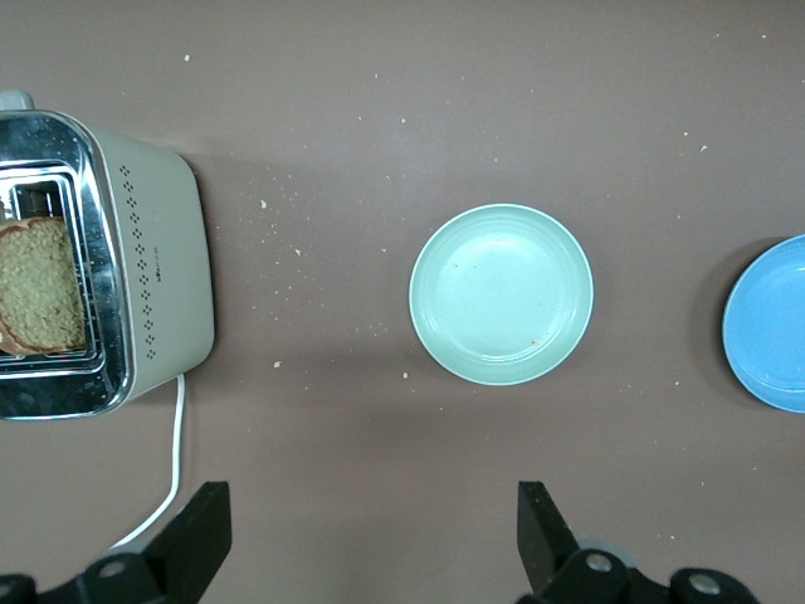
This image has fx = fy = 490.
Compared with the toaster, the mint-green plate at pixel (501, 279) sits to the right in the photo.
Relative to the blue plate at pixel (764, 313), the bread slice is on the left in the image.
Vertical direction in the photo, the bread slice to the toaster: up.
